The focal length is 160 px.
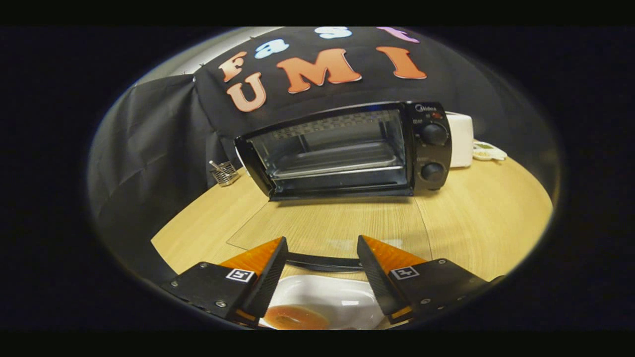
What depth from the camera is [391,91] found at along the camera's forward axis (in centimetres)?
54.1

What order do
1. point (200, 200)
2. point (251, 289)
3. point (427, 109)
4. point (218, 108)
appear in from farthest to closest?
point (218, 108) > point (200, 200) > point (427, 109) > point (251, 289)

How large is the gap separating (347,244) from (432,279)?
16.8cm

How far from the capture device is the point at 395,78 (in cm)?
49.0

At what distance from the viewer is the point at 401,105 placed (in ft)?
0.581

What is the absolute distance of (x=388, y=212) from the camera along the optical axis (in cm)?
25.5

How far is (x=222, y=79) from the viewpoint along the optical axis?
2.071 ft

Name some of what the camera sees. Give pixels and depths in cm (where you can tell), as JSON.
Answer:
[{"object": "small wire holder", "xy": [225, 172]}, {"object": "pale coiled cable", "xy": [488, 151]}, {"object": "black toaster oven", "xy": [347, 148]}, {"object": "dark door handle", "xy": [322, 261], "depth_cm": 18.1}, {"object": "wooden table", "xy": [486, 218]}, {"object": "white appliance", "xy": [460, 139]}]

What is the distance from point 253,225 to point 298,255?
6.63 inches

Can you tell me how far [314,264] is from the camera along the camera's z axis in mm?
178

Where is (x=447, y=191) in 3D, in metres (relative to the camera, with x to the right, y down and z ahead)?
(0.243, 0.014, 0.247)

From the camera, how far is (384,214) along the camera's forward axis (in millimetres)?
252

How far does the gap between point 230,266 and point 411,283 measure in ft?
0.369

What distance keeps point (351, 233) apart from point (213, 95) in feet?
3.811

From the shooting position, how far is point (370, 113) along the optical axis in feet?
0.679

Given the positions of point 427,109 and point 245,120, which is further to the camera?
point 245,120

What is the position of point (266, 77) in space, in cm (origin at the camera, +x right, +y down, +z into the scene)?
(-28.4, -62.9, 61.3)

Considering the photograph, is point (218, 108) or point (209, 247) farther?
point (218, 108)
